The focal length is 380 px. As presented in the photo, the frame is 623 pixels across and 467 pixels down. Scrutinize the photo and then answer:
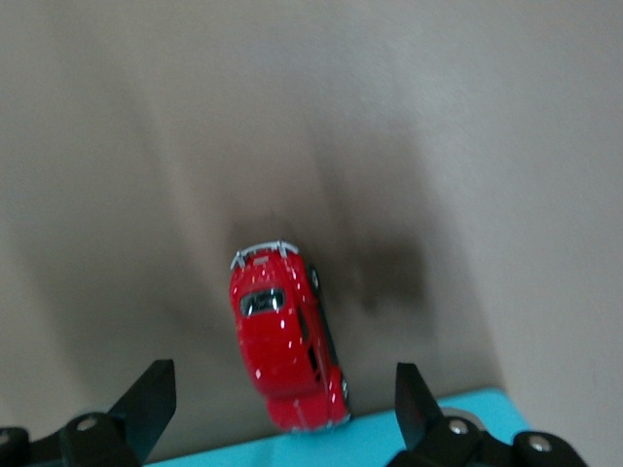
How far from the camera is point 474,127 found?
0.612 ft

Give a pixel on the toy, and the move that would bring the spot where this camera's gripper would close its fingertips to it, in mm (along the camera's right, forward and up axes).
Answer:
[285,341], offset (-3, 23, 7)

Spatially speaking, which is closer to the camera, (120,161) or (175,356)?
(120,161)

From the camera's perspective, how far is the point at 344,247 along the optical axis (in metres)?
0.21

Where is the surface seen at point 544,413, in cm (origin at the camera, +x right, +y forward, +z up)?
(13.2, 21.4, -10.2)

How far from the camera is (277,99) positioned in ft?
0.64

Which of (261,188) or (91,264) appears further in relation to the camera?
(91,264)

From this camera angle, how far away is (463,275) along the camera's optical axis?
8.01 inches

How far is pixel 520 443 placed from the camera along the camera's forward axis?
0.10 metres

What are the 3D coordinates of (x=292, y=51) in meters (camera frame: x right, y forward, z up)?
(-0.011, 0.190, 0.093)

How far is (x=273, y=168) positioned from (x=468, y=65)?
0.361 feet

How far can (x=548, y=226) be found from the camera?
19.2 centimetres

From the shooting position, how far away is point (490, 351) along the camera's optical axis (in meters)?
0.21

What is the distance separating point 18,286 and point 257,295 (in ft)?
0.57

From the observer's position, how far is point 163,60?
0.655 feet

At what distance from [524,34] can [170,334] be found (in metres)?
0.25

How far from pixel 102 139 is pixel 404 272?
7.36 inches
